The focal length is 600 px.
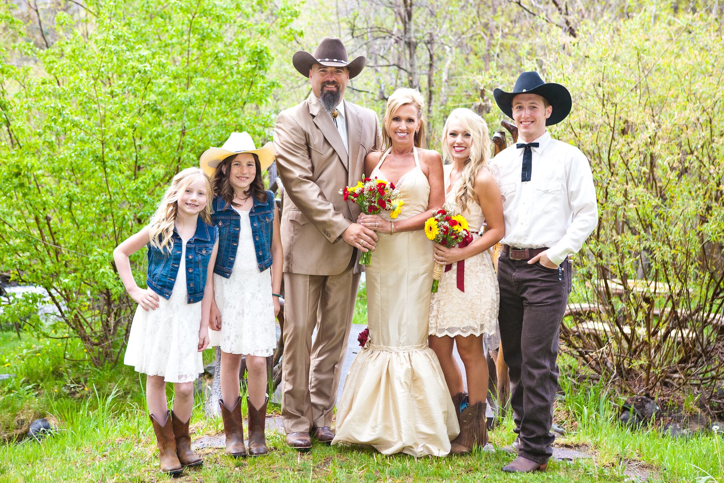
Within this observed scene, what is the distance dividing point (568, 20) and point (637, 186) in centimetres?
606

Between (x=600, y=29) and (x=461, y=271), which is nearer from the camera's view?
(x=461, y=271)

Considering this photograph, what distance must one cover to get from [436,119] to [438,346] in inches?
408

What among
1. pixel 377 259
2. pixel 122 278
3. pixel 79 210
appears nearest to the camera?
pixel 122 278

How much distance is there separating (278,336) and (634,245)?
3.65 metres

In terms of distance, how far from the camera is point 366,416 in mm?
4129

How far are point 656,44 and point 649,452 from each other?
4293 millimetres

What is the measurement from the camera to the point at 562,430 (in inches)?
205

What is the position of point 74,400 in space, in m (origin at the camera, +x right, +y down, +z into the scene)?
(-3.43, 1.90, 7.12)

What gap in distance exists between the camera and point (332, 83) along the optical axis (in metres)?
4.34

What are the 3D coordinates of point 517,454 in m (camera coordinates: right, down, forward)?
(1.04, 1.43, 4.00)

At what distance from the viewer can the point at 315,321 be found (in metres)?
4.48

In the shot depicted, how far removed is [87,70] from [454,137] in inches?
192

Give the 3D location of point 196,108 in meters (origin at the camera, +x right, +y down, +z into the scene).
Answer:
(-1.99, -1.59, 7.14)

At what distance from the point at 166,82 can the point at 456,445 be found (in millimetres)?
5196

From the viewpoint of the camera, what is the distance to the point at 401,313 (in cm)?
418

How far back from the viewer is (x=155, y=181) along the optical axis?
7035 mm

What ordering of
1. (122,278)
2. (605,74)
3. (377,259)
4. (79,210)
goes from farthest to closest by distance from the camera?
(79,210) → (605,74) → (377,259) → (122,278)

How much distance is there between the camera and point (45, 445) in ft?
16.8

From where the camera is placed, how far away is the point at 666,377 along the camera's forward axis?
6.42 metres

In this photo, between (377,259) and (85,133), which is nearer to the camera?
(377,259)

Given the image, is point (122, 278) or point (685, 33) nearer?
point (122, 278)

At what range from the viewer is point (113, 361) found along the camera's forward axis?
7.79 meters
